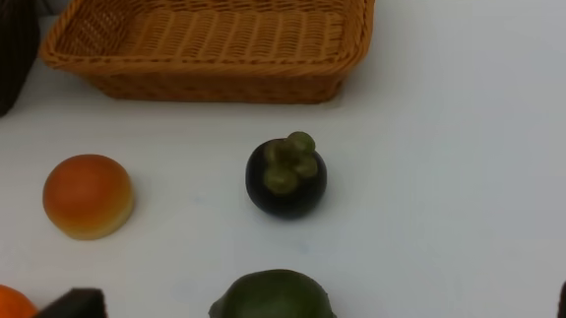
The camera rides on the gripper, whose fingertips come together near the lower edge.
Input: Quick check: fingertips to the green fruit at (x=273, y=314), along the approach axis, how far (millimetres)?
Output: 199 millimetres
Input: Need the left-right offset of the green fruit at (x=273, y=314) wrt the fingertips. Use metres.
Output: 0.023 metres to the left
